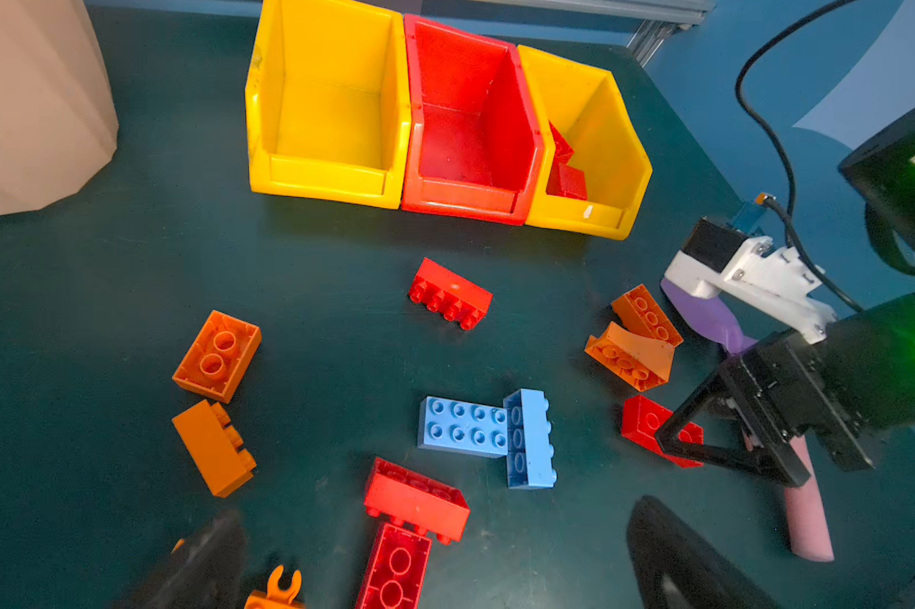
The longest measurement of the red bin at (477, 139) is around 18.3 centimeters.
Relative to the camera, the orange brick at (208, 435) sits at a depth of 21.7 centimeters.
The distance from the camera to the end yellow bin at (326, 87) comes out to 39.4 centimeters.
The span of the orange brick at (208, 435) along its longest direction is 5.1 centimeters.
